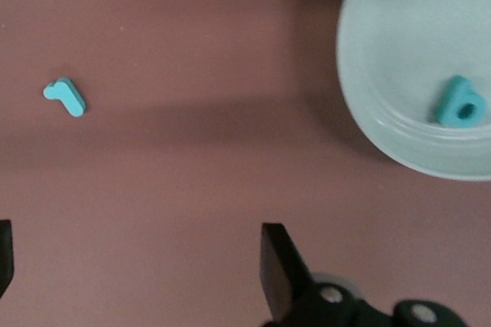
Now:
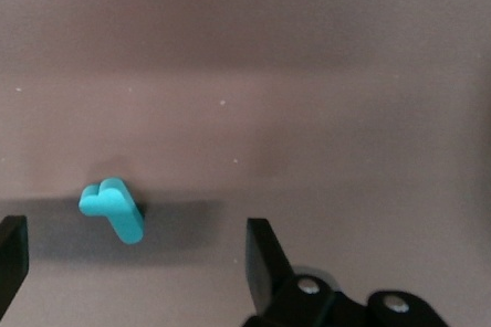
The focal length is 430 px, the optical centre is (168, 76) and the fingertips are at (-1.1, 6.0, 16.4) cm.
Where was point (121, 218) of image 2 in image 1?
[67, 98]
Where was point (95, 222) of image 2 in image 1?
[52, 102]
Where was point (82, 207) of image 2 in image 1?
[45, 94]
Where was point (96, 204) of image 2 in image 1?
[54, 93]
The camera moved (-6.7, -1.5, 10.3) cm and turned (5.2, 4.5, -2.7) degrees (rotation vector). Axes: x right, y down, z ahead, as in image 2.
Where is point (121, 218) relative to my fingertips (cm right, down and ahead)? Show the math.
Match in image 1: (67, 98)
Lens distortion: small
With the camera's turn undone = (67, 98) rotated by (-5.2, -4.5, 2.7) degrees = (28, 133)
Shift in x = 28 − 121 = -93 px
Pixels from centre = 28 − 168 = -140 px
Depth = (focal length × move right − pixels from centre × move ahead) ÷ shift = (430 × (-6.7) − (-140) × 10.3) ÷ (-93) = (-2881 − (-1442)) ÷ (-93) = -1439 ÷ (-93) = 15.5 cm
Right of the camera = (x − centre x) × depth ÷ focal length = (121 − 168) × 15.5 ÷ 430 = -1.7 cm
Down from the camera = (y − centre y) × depth ÷ focal length = (218 − 76) × 15.5 ÷ 430 = 5.1 cm
Offset = (right, down, depth) − fingertips = (-1.7, 5.1, 15.5) − (-1.1, 6.0, 16.4) = (-0.6, -0.9, -0.9) cm
Is that point where the fingertips would close? yes
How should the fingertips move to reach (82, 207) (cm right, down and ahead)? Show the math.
Match in image 1: (45, 94)
Lens distortion: small
With the camera's turn undone = (45, 94) rotated by (-5.2, -4.5, 2.7) degrees = (5, 128)
Shift in y = 128 − 207 = -79 px
Pixels from centre = 128 − 76 = 52 px
Depth = (focal length × move down − pixels from centre × move ahead) ÷ shift = (430 × (-1.5) − 52 × 10.3) ÷ (-79) = (-645 − 535.6) ÷ (-79) = -1180.6 ÷ (-79) = 14.9 cm
Right of the camera = (x − centre x) × depth ÷ focal length = (82 − 168) × 14.9 ÷ 430 = -3.0 cm
Down from the camera = (y − centre y) × depth ÷ focal length = (207 − 76) × 14.9 ÷ 430 = 4.5 cm
Offset = (right, down, depth) − fingertips = (-3.0, 4.5, 14.9) − (-1.1, 6.0, 16.4) = (-1.9, -1.5, -1.5) cm
Is that point where the fingertips would close? maybe
